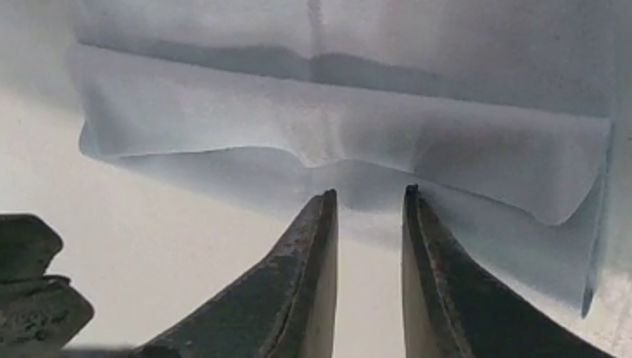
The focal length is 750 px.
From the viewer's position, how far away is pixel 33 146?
23.4 centimetres

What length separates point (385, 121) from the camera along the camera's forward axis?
0.477 feet

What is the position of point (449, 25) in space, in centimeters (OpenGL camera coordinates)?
(2.4, 2.7, -12.8)

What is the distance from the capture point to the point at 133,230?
0.741 feet

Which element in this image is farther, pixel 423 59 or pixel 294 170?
pixel 294 170

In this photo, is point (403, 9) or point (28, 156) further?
point (28, 156)

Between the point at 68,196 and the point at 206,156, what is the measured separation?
7.3 cm

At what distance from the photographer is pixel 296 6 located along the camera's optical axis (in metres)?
0.145

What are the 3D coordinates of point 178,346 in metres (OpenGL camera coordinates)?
(-0.014, -0.017, -0.079)

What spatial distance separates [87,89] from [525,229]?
0.379 ft

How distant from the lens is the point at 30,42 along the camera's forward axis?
20.7 cm

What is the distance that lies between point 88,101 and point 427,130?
3.78 inches

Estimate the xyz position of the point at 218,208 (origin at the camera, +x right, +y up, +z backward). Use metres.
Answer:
(-0.025, -0.007, -0.195)

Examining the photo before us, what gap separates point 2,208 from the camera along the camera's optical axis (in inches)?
10.58

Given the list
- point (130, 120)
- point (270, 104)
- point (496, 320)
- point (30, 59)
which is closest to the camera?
point (496, 320)

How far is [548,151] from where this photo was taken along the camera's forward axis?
0.422 feet

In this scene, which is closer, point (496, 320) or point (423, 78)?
point (496, 320)

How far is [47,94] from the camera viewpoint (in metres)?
0.214

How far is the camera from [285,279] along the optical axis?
9.9 centimetres

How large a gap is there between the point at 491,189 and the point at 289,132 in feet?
0.149

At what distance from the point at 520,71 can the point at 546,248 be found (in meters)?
0.036

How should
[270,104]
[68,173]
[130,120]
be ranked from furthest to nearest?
[68,173] → [130,120] → [270,104]

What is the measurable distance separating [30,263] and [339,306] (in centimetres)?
7.4
